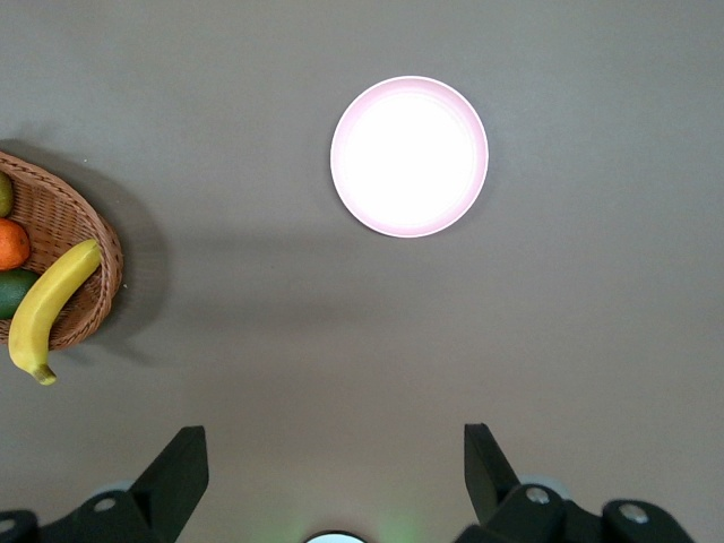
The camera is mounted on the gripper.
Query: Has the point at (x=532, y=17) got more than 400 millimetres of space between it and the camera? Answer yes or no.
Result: Yes
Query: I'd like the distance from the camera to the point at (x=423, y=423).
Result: 649 millimetres
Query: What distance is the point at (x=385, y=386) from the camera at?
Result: 639 millimetres
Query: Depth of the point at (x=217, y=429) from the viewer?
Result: 669 millimetres
